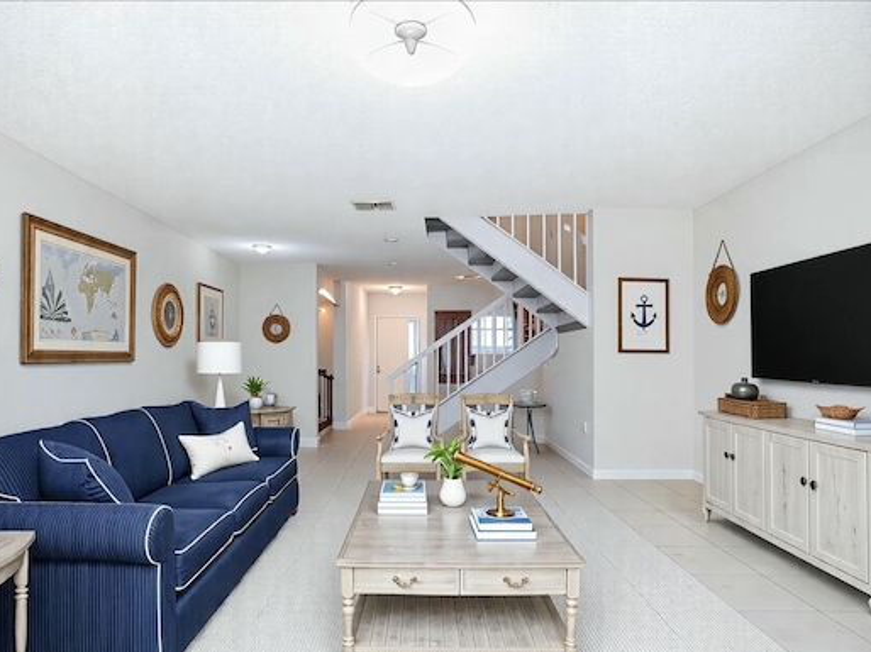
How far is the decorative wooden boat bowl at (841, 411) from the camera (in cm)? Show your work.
Endpoints: (817, 409), (862, 410)
Physical size: about 24.4 cm
Apparent size = sqrt((862 - 817)^2 + (410 - 409)^2) = 45 px
Focal length: about 590 px
Depth = focal length * physical size / apparent size = 590 * 24.4 / 45 = 319.9 cm
